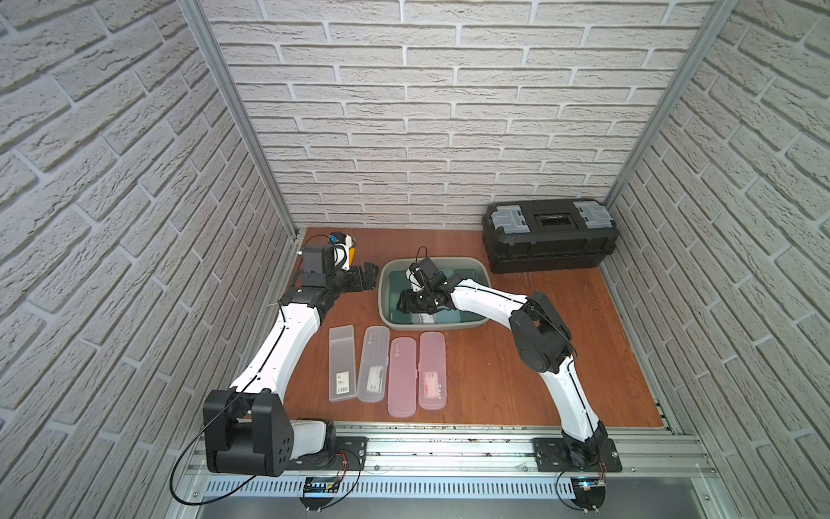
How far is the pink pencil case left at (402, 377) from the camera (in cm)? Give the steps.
True size: about 22.0 cm
Edges: (402, 336), (402, 418)
Apparent size = 418 - 336 = 82 px
Focal length: about 310 px
Depth = focal length * true size / apparent size = 310 * 22.0 / 82 = 83.2 cm
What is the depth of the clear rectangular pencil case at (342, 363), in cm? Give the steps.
True size: about 21.0 cm
Edges: (342, 326), (342, 400)
Apparent size = 400 - 326 = 74 px
Depth = focal length * true size / apparent size = 310 * 21.0 / 74 = 88.0 cm
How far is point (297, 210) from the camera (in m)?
1.19
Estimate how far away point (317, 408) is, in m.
0.83
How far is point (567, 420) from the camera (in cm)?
65.0
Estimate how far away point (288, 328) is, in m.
0.52
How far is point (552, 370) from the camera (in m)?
0.58
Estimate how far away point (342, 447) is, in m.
0.76
